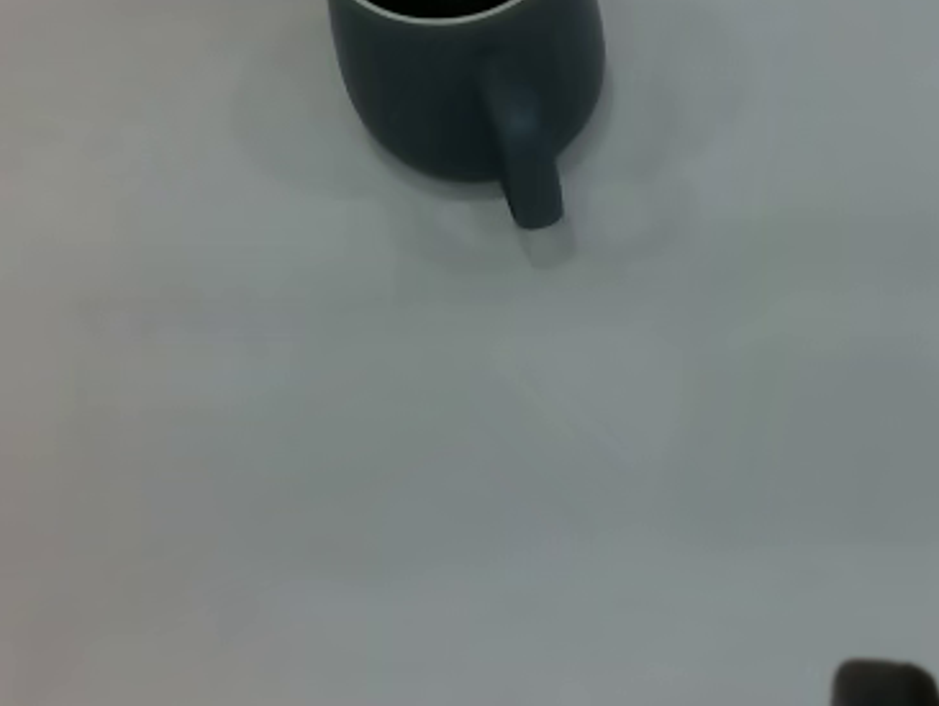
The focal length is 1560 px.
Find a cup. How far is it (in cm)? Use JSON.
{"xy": [455, 37], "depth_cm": 50.9}
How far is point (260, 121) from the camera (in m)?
0.591
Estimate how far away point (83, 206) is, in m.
0.572
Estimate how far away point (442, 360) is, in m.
0.541
